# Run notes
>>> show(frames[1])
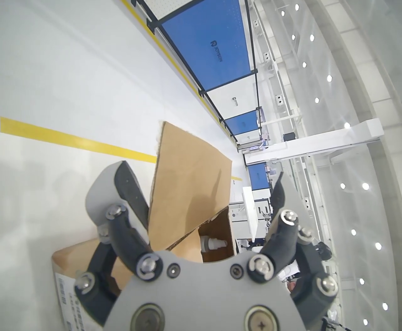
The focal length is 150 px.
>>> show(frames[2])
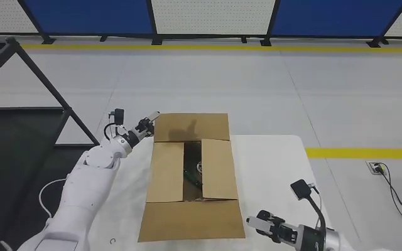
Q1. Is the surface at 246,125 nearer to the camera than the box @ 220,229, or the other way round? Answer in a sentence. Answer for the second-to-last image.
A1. The box @ 220,229 is in front.

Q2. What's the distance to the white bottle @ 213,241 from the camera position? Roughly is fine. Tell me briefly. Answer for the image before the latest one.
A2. 37 centimetres.

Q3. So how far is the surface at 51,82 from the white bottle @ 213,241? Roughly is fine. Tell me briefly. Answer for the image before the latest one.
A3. 106 centimetres

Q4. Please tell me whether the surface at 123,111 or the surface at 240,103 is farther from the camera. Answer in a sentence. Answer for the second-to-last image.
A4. It's the surface at 240,103.

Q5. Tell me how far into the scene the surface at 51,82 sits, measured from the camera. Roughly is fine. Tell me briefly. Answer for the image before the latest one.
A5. 69 centimetres from the camera.

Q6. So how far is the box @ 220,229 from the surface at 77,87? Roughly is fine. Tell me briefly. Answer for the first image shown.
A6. Straight line: 109 centimetres.

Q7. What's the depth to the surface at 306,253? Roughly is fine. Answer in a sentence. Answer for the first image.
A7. It's roughly 7 centimetres from the lens.

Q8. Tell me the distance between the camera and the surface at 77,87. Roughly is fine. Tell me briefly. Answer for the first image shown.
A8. About 82 centimetres.

